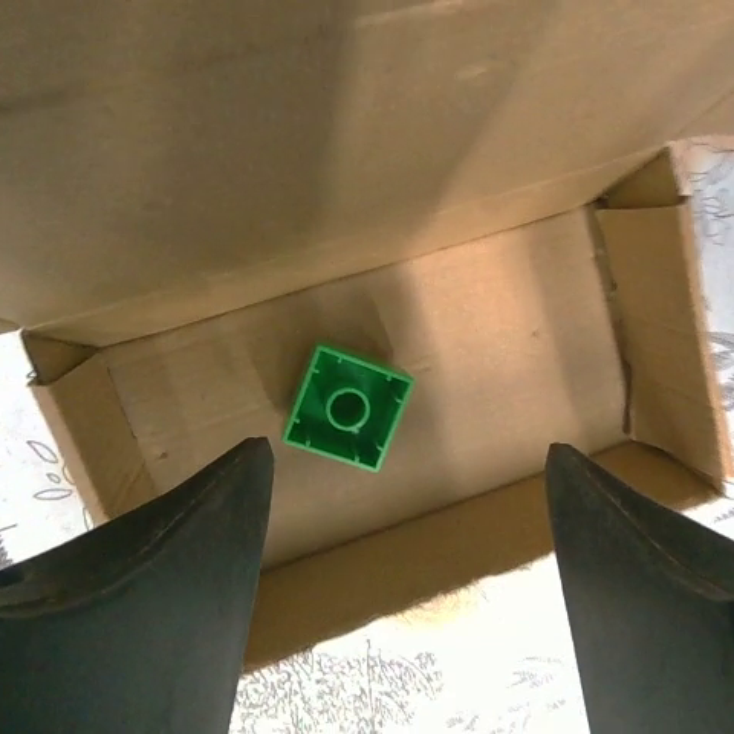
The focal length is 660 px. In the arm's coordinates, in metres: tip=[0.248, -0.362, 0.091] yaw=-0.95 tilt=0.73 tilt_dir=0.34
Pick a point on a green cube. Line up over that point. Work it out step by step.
Green cube: pixel (354, 393)
Spot straight below the gripper: (370, 402)
Offset right in the picture ≈ -0.004 m
Offset up in the picture ≈ 0.003 m
Picture right, in the arm's axes = (cos(yaw), sin(yaw)) = (cos(-0.95), sin(-0.95)) = (0.582, -0.813)
Picture up, in the arm's axes = (-sin(yaw), cos(yaw)) = (0.813, 0.582)
Move = offset right * picture right + offset up * picture up = -0.004 * (0.582, -0.813) + 0.003 * (0.813, 0.582) = (0.000, 0.005) m
Goal = tip + move = (0.248, -0.362) + (0.000, 0.005) = (0.248, -0.357) m
Distance to move = sqrt(0.000^2 + 0.005^2) = 0.005 m
Lined up already (within 0.02 m)? 0.005 < 0.02, so yes
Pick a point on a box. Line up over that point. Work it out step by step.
Box: pixel (196, 187)
Spot straight below the gripper: (370, 402)
Offset right in the picture ≈ -0.041 m
Offset up in the picture ≈ 0.056 m
Picture right, in the arm's axes = (cos(yaw), sin(yaw)) = (cos(-0.95), sin(-0.95)) = (0.582, -0.813)
Picture up, in the arm's axes = (-sin(yaw), cos(yaw)) = (0.813, 0.582)
Move = offset right * picture right + offset up * picture up = -0.041 * (0.582, -0.813) + 0.056 * (0.813, 0.582) = (0.022, 0.066) m
Goal = tip + move = (0.248, -0.362) + (0.022, 0.066) = (0.270, -0.296) m
Distance to move = sqrt(0.022^2 + 0.066^2) = 0.070 m
Lined up already (within 0.02 m)? 0.070 >= 0.02, so no
